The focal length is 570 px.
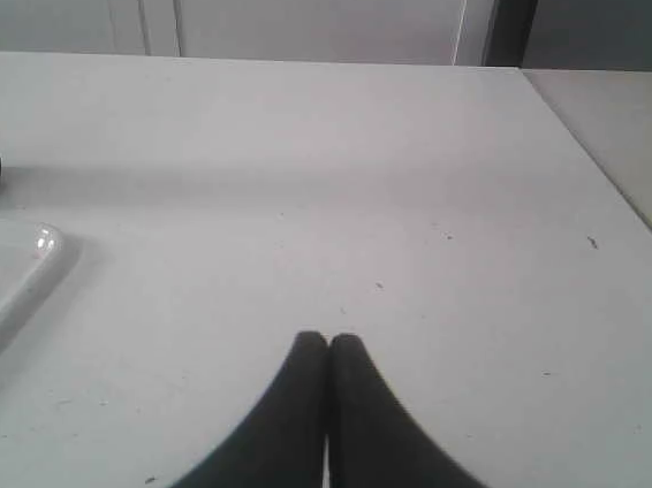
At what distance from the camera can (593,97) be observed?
2.139ft

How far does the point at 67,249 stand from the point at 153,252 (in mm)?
58

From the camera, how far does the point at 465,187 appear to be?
478 millimetres

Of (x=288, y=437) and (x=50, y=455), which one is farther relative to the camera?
(x=50, y=455)

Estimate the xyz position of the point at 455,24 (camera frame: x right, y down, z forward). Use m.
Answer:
(0.235, -0.398, 1.022)

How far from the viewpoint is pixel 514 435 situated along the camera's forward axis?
29.1 cm

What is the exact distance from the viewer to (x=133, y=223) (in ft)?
1.374

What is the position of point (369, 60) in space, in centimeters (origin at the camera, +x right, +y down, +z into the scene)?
(8.1, -34.5, 105.7)

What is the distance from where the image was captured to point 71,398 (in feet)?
0.983

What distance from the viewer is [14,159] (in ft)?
1.589

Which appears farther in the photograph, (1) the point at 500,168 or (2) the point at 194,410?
(1) the point at 500,168

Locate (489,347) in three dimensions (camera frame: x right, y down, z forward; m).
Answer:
(0.096, 0.061, 0.338)

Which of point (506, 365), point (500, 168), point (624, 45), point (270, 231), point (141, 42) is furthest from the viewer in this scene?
point (141, 42)

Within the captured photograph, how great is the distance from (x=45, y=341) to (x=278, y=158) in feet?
0.817

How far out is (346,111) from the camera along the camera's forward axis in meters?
0.589

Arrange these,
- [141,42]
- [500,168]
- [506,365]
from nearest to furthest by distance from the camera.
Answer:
[506,365] < [500,168] < [141,42]

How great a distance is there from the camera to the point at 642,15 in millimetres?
935

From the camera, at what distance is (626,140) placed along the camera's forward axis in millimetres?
564

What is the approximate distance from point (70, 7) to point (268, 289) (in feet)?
2.898

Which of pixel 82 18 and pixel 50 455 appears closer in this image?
pixel 50 455

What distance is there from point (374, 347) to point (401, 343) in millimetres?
16

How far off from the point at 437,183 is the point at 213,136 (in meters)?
0.212

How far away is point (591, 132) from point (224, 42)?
69.9 cm
